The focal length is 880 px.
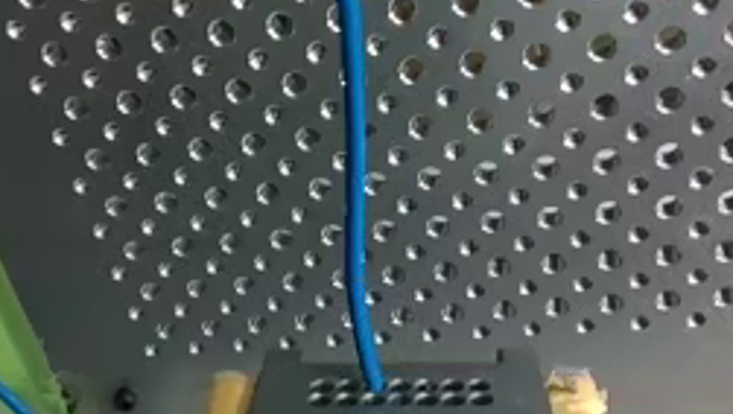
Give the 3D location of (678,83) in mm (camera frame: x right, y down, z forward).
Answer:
(99, -39, 280)

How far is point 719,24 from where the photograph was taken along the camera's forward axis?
0.269 metres

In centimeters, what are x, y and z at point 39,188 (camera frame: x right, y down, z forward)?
(-12.3, -0.7, 33.8)

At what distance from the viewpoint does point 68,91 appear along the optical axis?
0.315 metres

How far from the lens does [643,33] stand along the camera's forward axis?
27.4cm

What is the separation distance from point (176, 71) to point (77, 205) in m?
0.073

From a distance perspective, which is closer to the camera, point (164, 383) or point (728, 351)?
point (728, 351)

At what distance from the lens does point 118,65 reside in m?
0.307

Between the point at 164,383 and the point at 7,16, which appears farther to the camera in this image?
the point at 164,383

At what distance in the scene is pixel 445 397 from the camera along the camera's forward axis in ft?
0.362

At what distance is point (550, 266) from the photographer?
32.5cm

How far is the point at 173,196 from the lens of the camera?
0.335 metres

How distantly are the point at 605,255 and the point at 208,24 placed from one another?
0.529ft

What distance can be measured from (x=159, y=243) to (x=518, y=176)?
14.1 cm

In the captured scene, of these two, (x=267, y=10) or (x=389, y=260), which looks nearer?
(x=267, y=10)

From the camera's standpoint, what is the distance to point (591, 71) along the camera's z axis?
0.282m

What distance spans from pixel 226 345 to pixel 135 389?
0.053 meters
